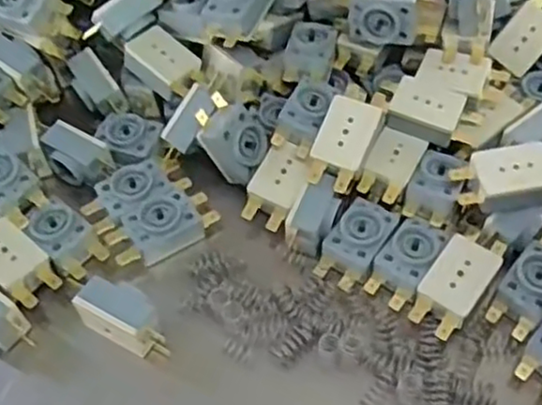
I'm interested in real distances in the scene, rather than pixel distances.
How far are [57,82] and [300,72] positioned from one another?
6.15 inches

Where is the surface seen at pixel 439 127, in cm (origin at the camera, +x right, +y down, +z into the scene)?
(9.1, -4.1, 35.9)

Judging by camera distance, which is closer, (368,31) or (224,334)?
(224,334)

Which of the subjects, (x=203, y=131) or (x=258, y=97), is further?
(x=258, y=97)

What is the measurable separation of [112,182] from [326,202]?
119 mm

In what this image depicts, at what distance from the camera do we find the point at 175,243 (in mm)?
355

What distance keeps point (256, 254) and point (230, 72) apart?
106mm

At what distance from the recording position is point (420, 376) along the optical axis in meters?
0.307

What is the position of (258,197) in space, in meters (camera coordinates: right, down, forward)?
(-0.007, -0.003, 0.361)

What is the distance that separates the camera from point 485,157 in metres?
0.328

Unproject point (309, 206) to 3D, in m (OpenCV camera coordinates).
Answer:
(0.020, 0.002, 0.345)

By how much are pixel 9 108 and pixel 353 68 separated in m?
0.203

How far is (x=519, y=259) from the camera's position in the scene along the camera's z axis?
0.327m

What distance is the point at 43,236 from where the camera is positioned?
35.1 centimetres

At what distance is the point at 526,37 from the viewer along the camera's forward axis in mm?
389

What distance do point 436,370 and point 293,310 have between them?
74 mm

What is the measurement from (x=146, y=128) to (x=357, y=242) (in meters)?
0.142

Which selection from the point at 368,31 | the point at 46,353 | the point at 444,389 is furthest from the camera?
the point at 368,31

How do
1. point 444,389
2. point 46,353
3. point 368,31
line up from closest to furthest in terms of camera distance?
1. point 444,389
2. point 46,353
3. point 368,31

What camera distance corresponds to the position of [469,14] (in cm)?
35.8

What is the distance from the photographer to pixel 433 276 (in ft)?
1.060

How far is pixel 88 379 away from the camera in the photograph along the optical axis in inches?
12.73

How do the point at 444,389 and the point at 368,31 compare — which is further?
the point at 368,31
